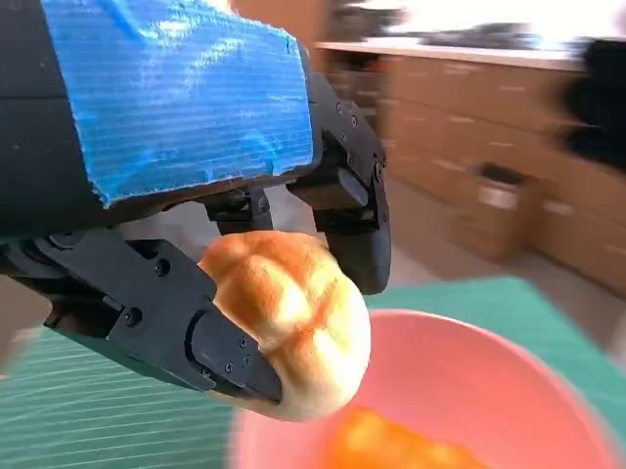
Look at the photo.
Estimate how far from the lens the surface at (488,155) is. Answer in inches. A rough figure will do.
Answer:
About 75 inches.
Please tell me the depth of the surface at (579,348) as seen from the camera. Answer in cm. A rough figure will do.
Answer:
Looks like 38 centimeters.
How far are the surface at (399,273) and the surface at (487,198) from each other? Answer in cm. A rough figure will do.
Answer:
The distance is about 52 centimeters.
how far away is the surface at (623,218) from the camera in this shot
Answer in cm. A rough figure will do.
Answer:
Depth: 141 centimeters.
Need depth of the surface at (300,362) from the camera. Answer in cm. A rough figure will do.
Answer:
It's roughly 14 centimeters from the lens.
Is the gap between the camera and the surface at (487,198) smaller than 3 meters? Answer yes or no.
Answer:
Yes
